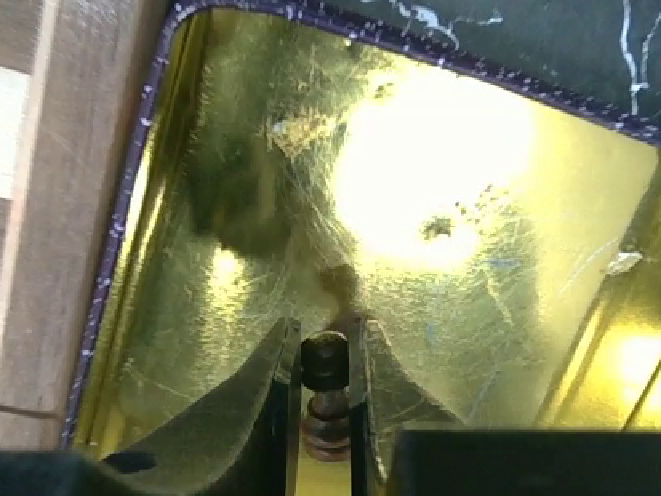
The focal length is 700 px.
Would you say point (260, 399) or point (40, 295) is farther from the camera? Answer in a sentence.
Answer:
The farther one is point (40, 295).
Please determine how far apart point (618, 418) and point (156, 178) are. Tell me briefly.
Answer:
Looks like 6.6 in.
Compare the depth of point (197, 116) and point (618, 418). Which is farther? Answer in a sentence.
Answer:
Point (618, 418), it's more distant.
How far is point (581, 402) from me, looking through this camera? Tell me briefly.
Answer:
Maybe 8.9 in.
